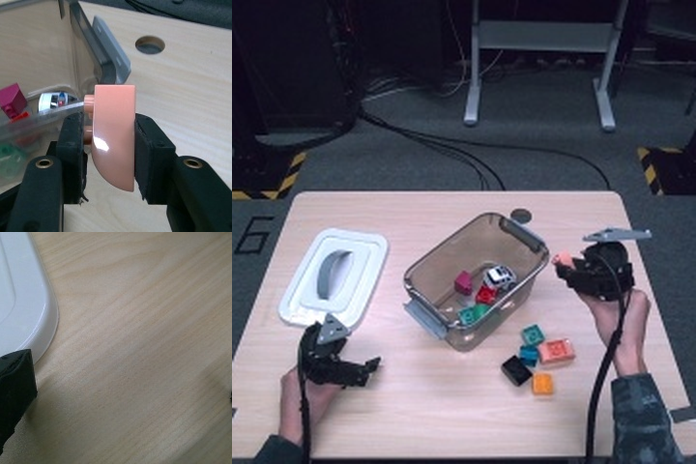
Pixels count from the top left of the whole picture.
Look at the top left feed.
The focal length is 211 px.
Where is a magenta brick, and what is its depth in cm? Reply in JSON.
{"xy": [11, 98], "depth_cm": 27.6}
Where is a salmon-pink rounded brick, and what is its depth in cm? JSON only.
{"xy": [113, 134], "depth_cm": 10.3}
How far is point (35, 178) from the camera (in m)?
0.065
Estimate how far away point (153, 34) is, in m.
0.373
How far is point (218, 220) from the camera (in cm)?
4.8
